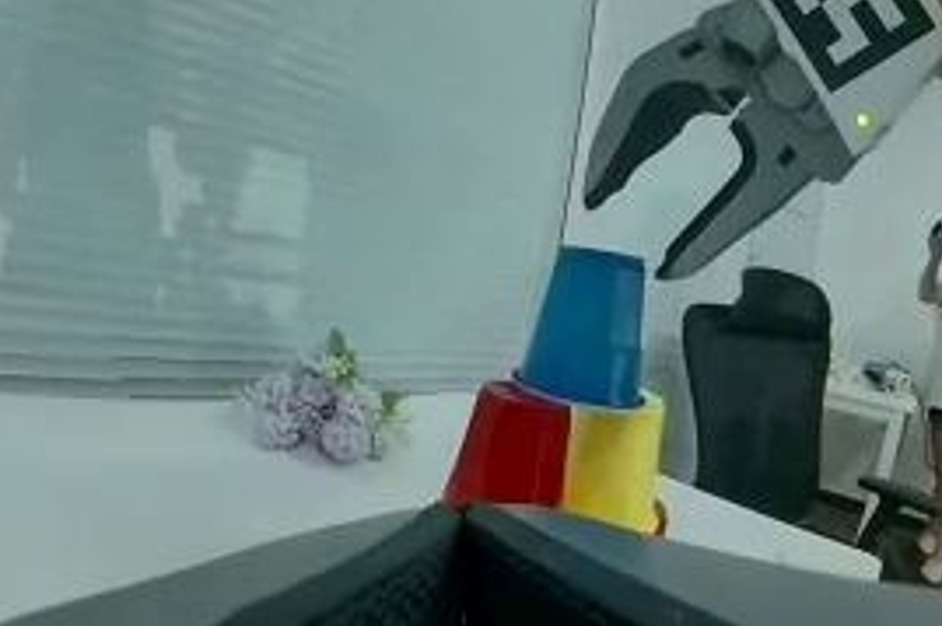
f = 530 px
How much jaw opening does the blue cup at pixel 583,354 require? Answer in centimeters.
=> Best guess: 5.0 cm.
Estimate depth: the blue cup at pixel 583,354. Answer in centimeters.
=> That's 25.7 cm.
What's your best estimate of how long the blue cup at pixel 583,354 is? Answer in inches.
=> Estimated 2.9 in.
